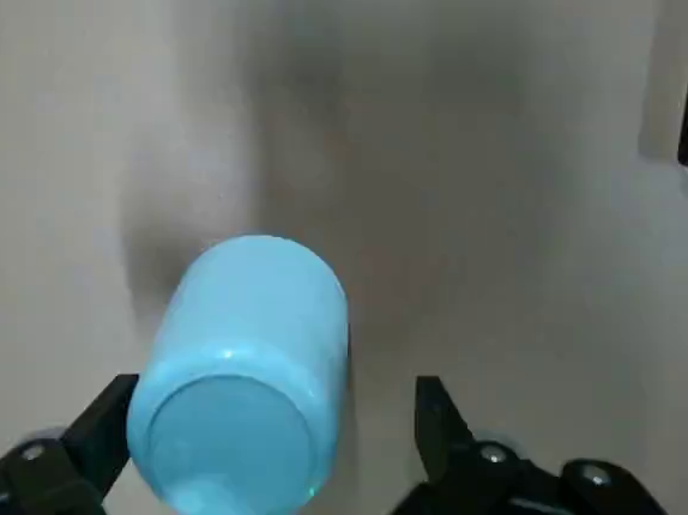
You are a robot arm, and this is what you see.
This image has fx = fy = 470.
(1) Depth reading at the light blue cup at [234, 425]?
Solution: 11.6 centimetres.
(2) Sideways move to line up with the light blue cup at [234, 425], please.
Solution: Left 0.9 centimetres.
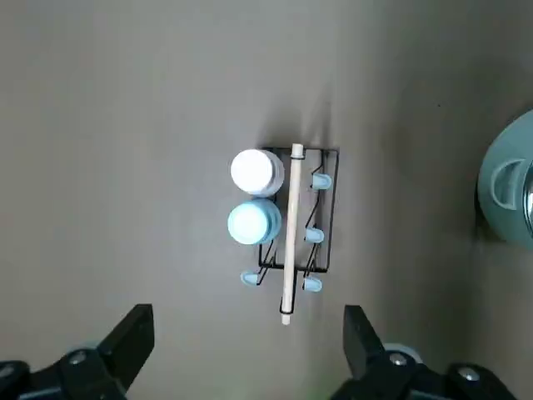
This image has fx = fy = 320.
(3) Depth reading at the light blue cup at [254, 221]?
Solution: 43.8 centimetres.
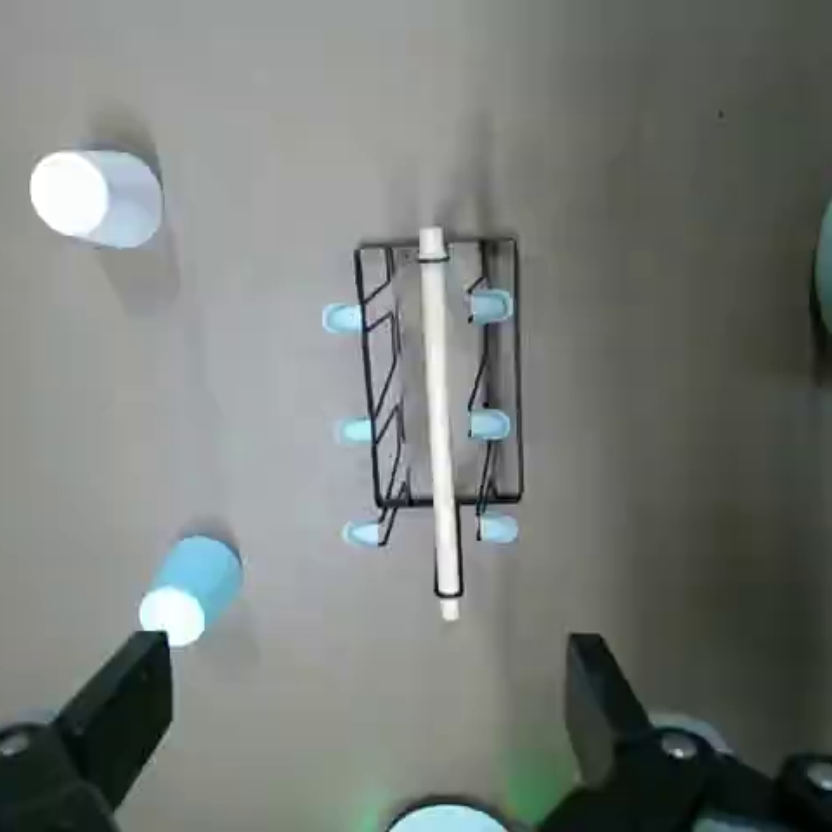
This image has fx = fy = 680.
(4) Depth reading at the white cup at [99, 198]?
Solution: 47.3 centimetres.
